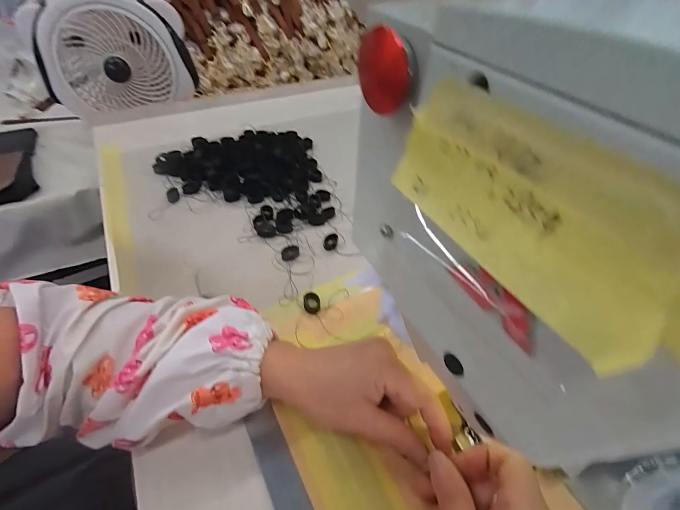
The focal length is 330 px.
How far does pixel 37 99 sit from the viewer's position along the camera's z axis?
30.54 inches

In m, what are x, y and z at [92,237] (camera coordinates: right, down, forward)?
(-0.456, -0.032, 0.612)

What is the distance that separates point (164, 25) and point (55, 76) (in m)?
0.208

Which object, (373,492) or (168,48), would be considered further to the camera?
(168,48)

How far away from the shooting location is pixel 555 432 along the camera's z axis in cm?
10.2

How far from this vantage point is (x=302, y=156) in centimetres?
49.5

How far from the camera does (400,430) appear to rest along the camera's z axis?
0.712ft

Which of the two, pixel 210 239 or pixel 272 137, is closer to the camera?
pixel 210 239

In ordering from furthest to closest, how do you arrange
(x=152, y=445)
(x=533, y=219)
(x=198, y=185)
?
1. (x=198, y=185)
2. (x=152, y=445)
3. (x=533, y=219)

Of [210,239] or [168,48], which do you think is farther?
[168,48]

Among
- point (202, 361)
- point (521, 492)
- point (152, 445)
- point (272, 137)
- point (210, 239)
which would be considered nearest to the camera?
point (521, 492)

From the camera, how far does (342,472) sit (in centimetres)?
23.2

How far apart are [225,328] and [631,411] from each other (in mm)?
214

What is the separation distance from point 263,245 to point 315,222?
70 millimetres

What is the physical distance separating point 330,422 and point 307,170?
0.351 meters

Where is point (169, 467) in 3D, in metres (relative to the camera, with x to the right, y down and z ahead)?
(-0.118, 0.147, 0.231)

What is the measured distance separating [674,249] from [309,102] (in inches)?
27.60

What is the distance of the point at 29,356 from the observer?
0.694 feet

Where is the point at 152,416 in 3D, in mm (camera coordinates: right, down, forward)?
(-118, 102, 210)

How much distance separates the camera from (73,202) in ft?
1.854

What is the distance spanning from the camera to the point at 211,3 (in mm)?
846

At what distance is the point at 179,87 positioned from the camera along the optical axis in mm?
677

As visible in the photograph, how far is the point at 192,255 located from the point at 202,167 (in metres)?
0.155
